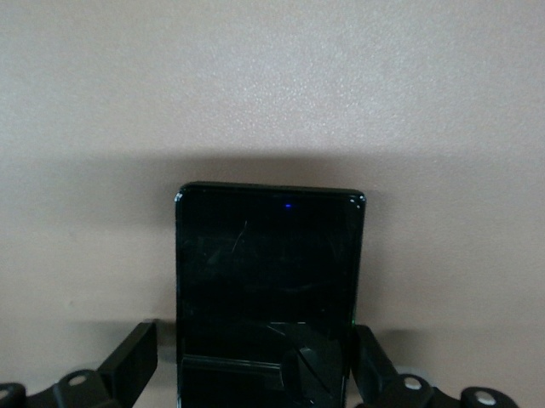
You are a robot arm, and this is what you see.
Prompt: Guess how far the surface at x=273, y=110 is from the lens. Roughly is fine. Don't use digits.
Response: twelve centimetres

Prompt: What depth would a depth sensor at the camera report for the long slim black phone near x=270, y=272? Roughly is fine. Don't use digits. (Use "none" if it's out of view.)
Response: twelve centimetres

